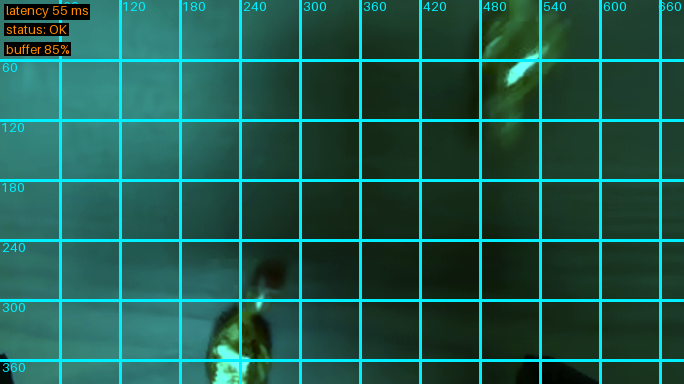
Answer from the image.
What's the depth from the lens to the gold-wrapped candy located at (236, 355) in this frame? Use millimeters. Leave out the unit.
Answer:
168
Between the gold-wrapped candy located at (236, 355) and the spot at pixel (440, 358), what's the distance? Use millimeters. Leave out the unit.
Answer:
68
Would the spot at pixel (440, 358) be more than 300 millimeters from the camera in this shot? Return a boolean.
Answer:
false
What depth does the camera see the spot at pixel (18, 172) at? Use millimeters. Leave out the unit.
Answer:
158
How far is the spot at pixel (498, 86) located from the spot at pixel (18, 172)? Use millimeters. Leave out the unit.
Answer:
151
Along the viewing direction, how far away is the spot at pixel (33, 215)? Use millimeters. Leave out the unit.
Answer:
161
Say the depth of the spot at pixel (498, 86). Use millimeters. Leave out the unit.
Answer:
170
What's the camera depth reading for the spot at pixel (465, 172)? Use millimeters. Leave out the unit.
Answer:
175
